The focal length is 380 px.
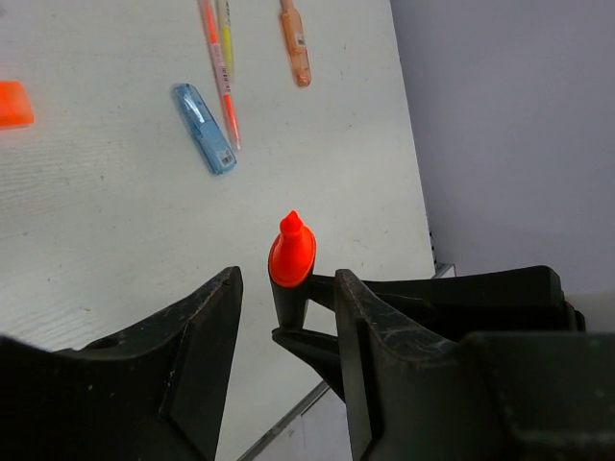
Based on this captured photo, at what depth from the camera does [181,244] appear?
1.091 feet

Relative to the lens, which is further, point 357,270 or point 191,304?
point 357,270

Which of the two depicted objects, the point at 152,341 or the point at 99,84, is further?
the point at 99,84

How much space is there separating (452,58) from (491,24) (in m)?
0.074

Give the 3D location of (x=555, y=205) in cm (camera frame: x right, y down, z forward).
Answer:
(42.8, -4.9, 62.5)

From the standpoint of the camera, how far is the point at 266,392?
402 millimetres

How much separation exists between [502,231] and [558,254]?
97 mm

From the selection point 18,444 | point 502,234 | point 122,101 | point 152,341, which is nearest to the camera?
point 18,444

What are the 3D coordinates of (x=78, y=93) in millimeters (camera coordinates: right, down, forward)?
(-163, -103, 274)

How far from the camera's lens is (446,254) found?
778mm

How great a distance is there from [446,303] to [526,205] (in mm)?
584

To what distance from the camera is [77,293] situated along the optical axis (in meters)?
0.270

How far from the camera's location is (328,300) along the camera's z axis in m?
0.197

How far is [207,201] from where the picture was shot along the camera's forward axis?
0.353m

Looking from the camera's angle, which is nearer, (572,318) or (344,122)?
(572,318)

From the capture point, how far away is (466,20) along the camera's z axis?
617mm

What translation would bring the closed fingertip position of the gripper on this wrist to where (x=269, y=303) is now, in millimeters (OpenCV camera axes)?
(-28, 59, 258)

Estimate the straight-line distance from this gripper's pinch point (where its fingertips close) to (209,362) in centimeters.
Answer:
5.2

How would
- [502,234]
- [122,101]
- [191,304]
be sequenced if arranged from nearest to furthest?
1. [191,304]
2. [122,101]
3. [502,234]

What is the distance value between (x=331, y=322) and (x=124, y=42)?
372mm

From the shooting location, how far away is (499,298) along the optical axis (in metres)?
0.169

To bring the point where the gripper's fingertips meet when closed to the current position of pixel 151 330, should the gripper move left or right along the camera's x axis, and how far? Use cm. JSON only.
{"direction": "left", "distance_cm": 2.8}

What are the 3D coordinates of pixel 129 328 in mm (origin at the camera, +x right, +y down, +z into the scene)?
(-40, 22, 87)

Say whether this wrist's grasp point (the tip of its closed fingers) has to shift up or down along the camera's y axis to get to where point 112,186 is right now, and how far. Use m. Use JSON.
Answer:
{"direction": "up", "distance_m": 0.053}

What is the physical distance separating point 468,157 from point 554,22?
22.9 cm

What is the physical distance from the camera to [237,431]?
0.372m

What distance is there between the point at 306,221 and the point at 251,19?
22.9 centimetres
